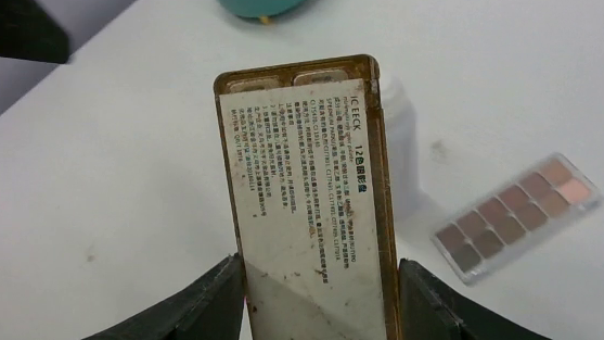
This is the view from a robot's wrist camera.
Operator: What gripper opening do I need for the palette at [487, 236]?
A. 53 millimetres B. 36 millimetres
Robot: A
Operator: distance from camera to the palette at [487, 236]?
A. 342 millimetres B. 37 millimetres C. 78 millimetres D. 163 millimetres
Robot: A
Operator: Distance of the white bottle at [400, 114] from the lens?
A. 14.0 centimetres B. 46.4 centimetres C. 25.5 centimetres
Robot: C
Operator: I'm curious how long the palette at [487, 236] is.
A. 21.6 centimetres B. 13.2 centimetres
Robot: B
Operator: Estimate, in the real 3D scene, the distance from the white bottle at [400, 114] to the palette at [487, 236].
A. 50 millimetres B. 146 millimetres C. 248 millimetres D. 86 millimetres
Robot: B
